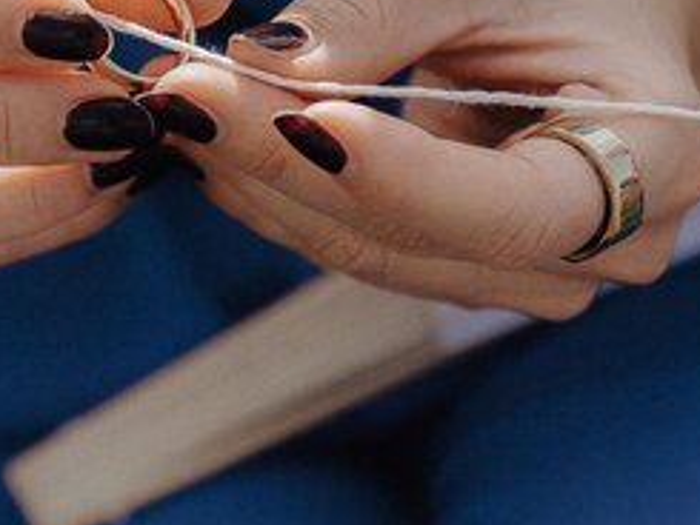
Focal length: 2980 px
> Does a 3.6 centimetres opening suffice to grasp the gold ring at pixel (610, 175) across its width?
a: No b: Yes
b
